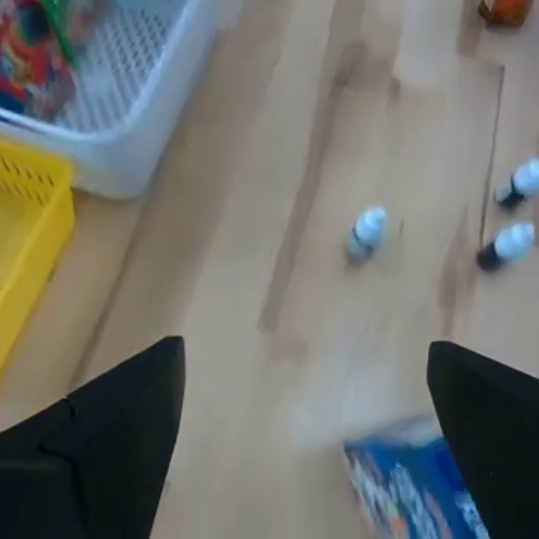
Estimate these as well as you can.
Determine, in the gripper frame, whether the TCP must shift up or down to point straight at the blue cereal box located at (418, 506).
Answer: down
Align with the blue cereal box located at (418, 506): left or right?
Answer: right
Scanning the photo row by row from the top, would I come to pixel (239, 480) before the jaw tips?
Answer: no
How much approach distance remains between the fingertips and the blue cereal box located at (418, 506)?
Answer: 0.048 meters
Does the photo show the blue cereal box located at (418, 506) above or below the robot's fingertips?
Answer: below
